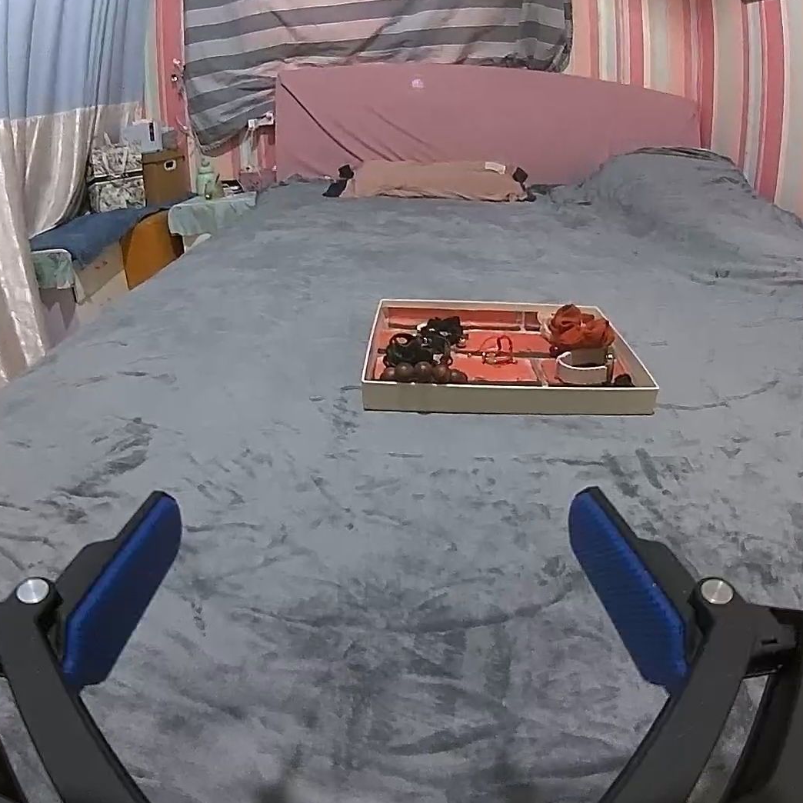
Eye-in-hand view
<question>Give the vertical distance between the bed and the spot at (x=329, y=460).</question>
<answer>Approx. 0 mm</answer>
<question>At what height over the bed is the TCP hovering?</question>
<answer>Approx. 194 mm</answer>
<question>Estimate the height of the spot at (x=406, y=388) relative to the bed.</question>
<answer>Approx. 25 mm</answer>
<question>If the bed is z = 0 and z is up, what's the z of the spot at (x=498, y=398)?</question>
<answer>Approx. 17 mm</answer>
